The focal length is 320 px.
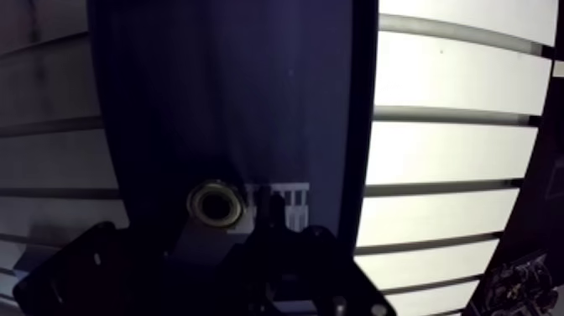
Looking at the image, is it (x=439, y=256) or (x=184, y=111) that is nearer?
(x=184, y=111)

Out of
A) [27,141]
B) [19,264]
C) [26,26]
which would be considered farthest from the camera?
[19,264]

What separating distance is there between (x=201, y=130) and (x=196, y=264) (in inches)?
3.94

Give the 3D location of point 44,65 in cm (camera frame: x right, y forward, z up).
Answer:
(-14.0, 14.8, 6.1)

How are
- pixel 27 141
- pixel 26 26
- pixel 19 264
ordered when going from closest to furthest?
pixel 26 26 → pixel 27 141 → pixel 19 264

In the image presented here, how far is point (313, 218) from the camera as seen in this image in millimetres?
192

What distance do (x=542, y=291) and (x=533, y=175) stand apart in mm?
779

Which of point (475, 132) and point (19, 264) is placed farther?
point (19, 264)

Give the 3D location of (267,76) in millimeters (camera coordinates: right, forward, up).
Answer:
(-6, 153, 44)

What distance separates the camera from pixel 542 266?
145.6 centimetres

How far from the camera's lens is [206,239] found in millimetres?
201

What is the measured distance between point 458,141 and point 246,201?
0.443ft

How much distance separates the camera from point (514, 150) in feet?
0.591

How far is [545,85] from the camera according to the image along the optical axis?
157 mm

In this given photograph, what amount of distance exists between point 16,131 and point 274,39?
18.8cm

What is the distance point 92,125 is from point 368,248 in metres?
0.201

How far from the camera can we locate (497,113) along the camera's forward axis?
17.3 cm

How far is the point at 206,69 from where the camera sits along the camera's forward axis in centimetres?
15.1

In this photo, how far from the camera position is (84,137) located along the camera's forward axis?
0.171 m

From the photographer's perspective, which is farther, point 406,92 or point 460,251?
point 460,251

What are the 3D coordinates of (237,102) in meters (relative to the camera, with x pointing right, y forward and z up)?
(-0.021, 0.159, 0.032)

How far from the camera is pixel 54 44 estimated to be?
144 mm

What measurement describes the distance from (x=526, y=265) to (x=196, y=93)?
2178 millimetres
